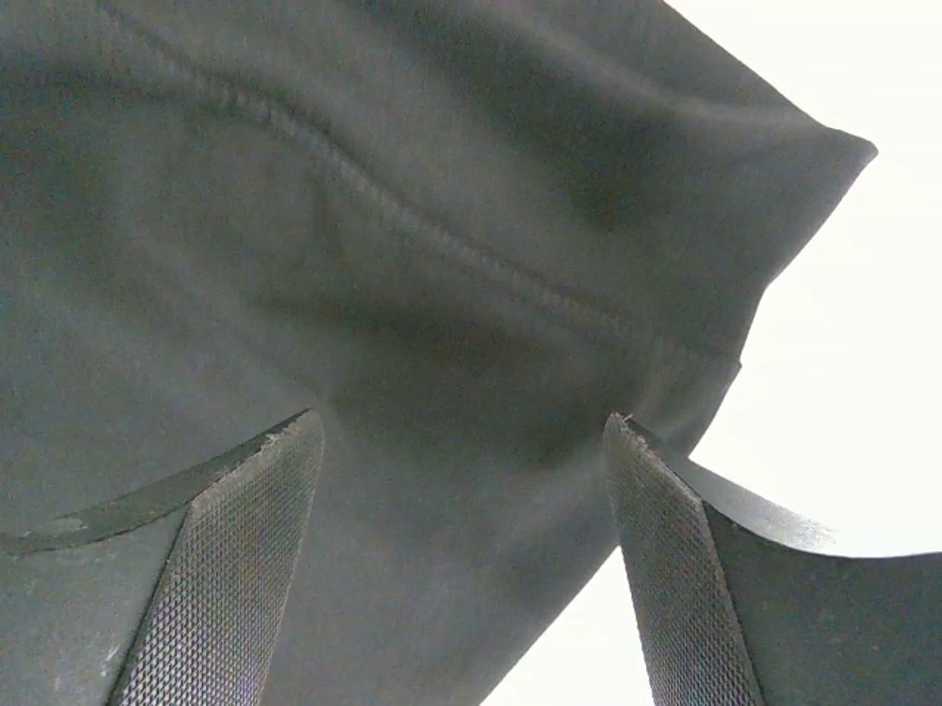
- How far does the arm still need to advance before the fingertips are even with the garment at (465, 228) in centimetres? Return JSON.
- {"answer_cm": 4.4}
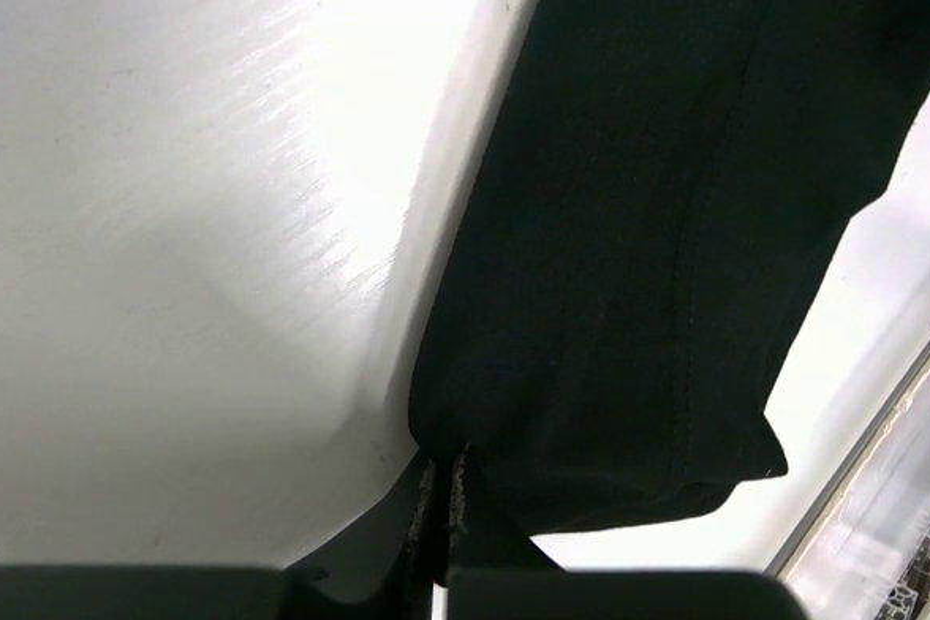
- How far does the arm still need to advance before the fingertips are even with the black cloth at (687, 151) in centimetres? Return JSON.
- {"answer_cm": 7.0}
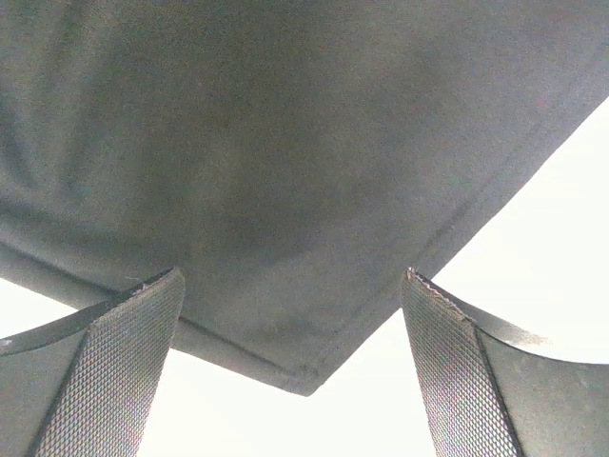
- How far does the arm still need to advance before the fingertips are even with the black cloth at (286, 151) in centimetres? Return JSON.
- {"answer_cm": 5.1}
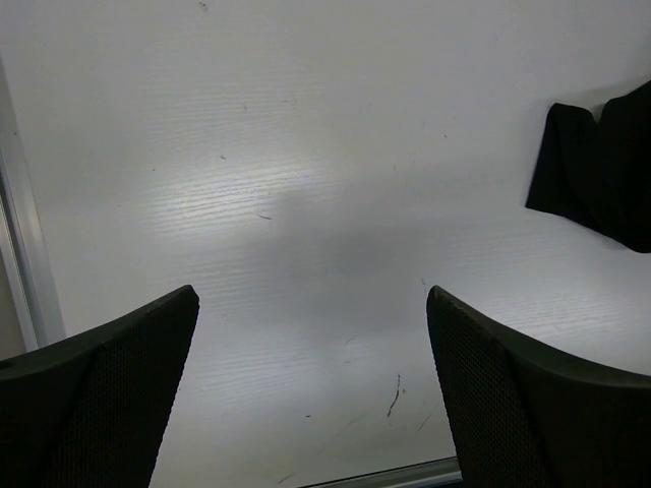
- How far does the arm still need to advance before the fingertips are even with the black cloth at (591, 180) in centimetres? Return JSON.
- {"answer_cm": 18.6}
